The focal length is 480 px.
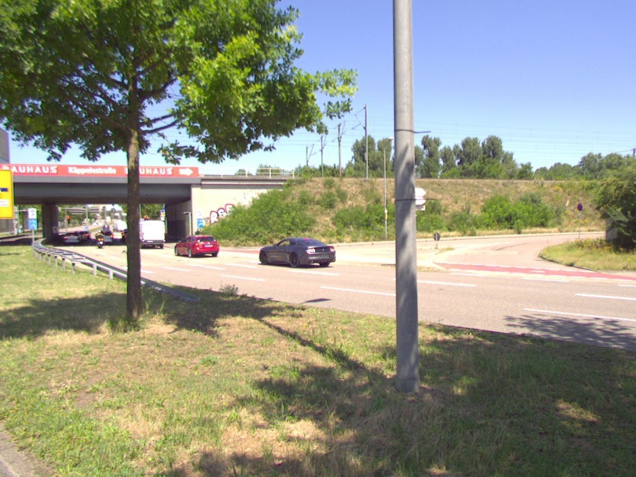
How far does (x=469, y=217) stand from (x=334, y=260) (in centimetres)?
3215

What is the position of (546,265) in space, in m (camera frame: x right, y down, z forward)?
(11.48, 1.31, 23.40)

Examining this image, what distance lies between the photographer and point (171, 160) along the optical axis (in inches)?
259

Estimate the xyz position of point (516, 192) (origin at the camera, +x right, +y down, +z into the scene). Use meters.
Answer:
(24.51, -5.42, 57.73)

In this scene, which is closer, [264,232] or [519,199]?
[264,232]

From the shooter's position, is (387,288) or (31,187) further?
(31,187)

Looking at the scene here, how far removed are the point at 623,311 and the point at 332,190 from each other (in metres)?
42.7

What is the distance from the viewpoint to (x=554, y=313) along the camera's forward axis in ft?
29.0

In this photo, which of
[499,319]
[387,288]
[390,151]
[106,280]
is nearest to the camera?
[390,151]

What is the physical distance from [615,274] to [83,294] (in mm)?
18616

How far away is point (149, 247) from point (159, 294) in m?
34.6

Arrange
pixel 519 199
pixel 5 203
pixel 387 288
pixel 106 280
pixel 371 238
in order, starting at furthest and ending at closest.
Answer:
1. pixel 519 199
2. pixel 371 238
3. pixel 5 203
4. pixel 106 280
5. pixel 387 288

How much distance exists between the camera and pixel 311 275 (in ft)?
62.4

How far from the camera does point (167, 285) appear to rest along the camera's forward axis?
13468mm

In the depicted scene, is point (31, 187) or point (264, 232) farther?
point (31, 187)

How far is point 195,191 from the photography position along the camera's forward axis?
50.8 metres

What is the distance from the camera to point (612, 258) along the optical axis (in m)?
21.8

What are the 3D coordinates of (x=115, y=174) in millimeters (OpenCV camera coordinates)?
(-20074, -6228, 48682)

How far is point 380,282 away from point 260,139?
9.04 m

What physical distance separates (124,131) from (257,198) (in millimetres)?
44365

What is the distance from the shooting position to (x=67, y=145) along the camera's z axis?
23.7ft

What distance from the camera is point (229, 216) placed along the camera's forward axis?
51725 mm

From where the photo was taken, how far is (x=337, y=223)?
4504 centimetres
